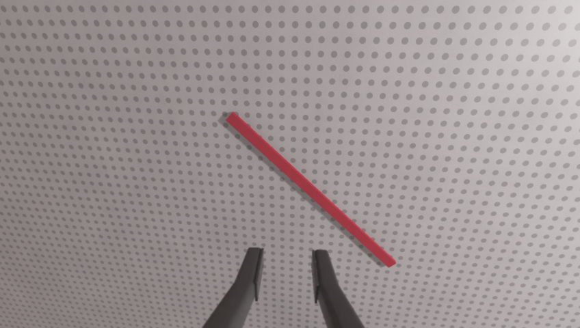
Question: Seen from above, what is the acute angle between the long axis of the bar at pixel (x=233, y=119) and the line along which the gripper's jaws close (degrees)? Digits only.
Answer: 42

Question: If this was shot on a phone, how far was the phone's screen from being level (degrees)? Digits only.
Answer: 26

